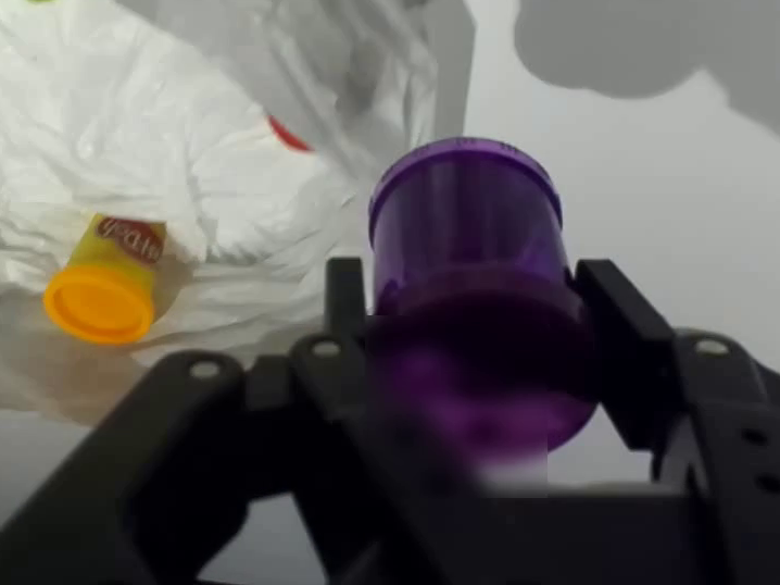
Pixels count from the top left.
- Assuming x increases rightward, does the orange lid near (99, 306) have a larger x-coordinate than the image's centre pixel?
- No.
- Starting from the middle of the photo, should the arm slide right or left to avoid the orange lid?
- Right.
